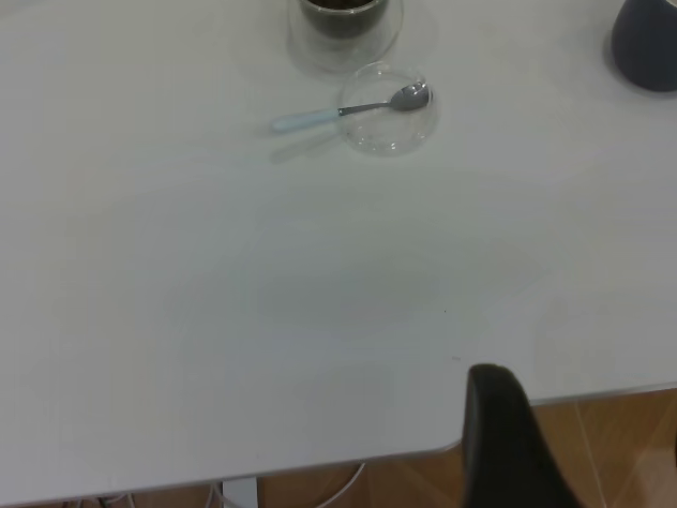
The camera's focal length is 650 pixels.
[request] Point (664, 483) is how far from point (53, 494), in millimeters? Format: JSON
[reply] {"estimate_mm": 1087}
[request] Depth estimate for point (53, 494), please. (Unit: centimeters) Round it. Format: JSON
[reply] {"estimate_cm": 45}
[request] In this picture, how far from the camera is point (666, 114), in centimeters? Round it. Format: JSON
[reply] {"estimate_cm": 55}
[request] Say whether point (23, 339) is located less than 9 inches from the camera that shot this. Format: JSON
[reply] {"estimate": false}
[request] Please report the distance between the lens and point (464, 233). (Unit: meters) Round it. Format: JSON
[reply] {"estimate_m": 0.52}
